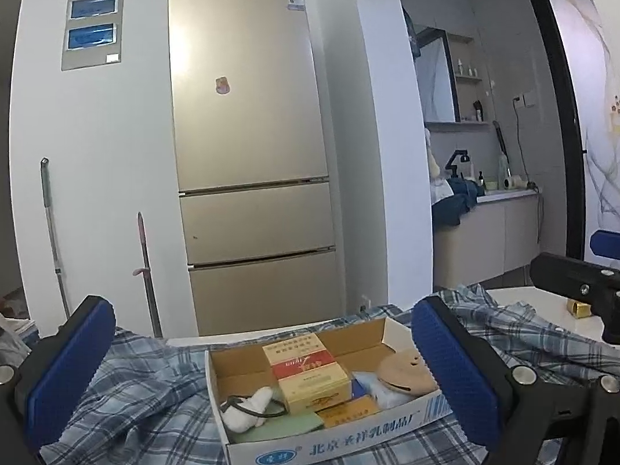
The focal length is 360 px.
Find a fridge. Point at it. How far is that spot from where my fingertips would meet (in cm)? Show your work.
Where the fingertips would meet: pixel (263, 287), depth ≈ 13.1 cm
Fridge: pixel (253, 176), depth ≈ 120.4 cm
Forward = object depth − fingertip depth = 120.4 − 13.1 = 107.3 cm
Right of the fingertips ≈ -3.8 cm
Down from the fingertips ≈ -9.6 cm
Distance = √(forward² + right² + down²) = √(107.3² + (-3.8)² + (-9.6)²) = 107.8 cm
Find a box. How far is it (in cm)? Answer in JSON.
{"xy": [311, 380], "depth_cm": 26.8}
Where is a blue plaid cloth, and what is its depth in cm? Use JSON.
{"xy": [137, 458], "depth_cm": 22.8}
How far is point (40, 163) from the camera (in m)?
1.523
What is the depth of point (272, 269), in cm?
121.1
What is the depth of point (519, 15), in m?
1.583
